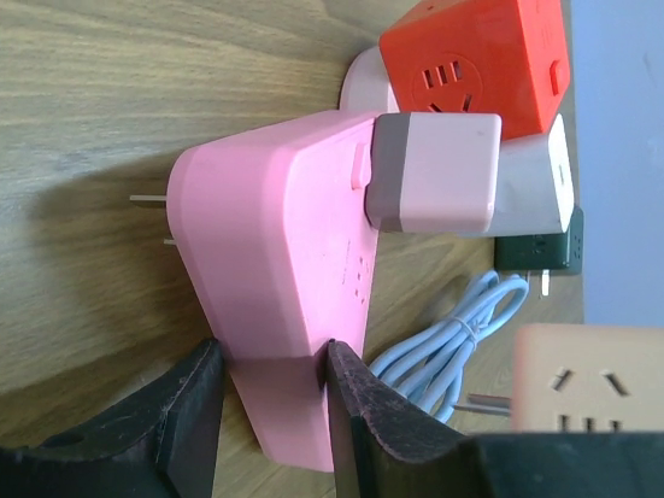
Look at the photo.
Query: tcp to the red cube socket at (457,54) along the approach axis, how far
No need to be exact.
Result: 12 centimetres
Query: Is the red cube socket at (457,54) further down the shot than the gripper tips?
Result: No
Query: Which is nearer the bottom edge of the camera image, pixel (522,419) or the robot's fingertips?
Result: Pixel (522,419)
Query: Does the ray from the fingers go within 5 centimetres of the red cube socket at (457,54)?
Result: No
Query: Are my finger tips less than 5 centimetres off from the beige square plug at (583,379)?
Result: No
